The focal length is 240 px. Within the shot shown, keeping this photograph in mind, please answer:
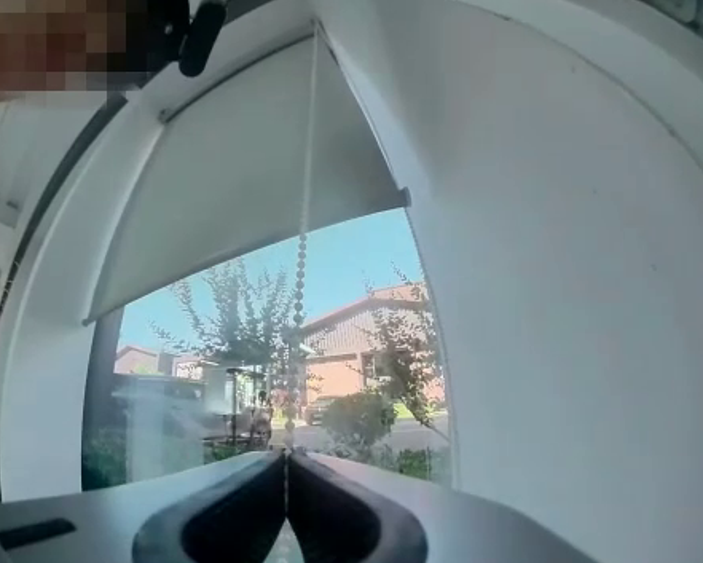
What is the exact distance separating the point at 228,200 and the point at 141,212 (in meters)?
0.35

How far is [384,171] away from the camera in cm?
32.3

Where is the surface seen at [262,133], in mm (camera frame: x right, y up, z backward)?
(-168, 317, -455)

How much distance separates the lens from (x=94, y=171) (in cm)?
47.0

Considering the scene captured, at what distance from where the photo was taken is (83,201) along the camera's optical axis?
427mm

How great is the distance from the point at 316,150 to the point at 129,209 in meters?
0.60

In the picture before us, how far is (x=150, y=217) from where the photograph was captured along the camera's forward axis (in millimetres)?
451

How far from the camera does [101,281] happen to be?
41.8 centimetres

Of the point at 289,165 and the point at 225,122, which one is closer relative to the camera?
the point at 289,165

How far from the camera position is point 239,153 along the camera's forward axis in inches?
17.38

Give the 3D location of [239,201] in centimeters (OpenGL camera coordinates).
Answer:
(-17.6, 13.8, -36.7)

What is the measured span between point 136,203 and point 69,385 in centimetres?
53.8

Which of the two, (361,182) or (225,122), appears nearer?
(361,182)

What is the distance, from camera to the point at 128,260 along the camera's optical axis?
16.00 inches

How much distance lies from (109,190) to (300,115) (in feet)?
2.12

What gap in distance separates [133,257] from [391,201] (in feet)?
1.76

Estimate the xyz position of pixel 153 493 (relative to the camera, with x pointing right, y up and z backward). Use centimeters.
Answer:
(-5.7, -6.3, -3.8)

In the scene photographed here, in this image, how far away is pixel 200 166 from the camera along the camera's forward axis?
474 mm

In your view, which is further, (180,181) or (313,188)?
(180,181)

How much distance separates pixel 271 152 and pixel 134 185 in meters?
0.60

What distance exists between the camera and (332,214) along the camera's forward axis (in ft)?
1.01
